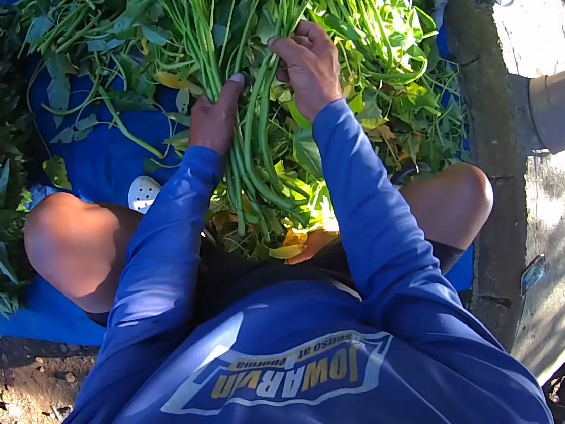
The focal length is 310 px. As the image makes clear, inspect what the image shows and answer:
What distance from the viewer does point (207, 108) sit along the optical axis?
41.2 cm

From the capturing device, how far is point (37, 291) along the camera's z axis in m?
0.619

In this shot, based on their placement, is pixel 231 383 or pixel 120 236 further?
pixel 120 236

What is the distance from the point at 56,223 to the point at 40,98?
0.611 metres

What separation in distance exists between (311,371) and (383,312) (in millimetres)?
117

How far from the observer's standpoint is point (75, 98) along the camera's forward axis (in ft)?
2.189

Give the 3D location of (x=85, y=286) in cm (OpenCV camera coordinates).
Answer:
(-24.6, 9.9, 33.2)

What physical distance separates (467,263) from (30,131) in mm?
1441

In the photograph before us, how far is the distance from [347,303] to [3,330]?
1.004 metres

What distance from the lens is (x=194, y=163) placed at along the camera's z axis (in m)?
0.397

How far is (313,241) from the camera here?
713 millimetres

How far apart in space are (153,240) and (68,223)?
0.368 feet

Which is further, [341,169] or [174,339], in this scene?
[341,169]

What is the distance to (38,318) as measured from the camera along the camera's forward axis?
644 millimetres

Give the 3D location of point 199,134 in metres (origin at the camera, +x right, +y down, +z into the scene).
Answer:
(-0.112, -0.104, 0.403)

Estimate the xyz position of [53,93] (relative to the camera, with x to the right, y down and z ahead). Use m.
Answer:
(-0.614, -0.315, 0.633)

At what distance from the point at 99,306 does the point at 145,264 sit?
0.098 meters

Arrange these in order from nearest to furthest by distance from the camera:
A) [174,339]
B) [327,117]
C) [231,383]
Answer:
[231,383]
[174,339]
[327,117]

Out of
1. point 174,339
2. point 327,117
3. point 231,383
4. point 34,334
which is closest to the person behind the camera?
point 231,383

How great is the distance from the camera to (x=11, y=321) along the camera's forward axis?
0.616 metres

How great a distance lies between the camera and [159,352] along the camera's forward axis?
297mm

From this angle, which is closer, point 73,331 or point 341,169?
point 341,169

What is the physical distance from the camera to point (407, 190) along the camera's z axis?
56.5 cm
